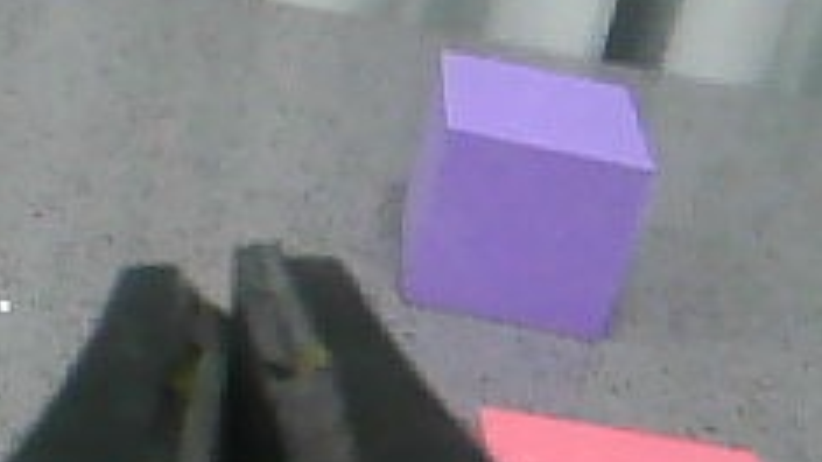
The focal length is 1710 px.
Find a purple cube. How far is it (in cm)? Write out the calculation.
Location: (536, 169)
Opposite edges: (502, 321), (555, 71)
Span in pixels = √((555 - 502)² + (321 - 71)²) = 256 px
True span ≈ 8.0 cm
Distance = focal length · true span / span in pixels = 1710 · 8.0 / 256 = 53.4 cm
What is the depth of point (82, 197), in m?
0.539
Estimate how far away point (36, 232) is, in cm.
51.3
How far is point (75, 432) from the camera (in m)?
0.096
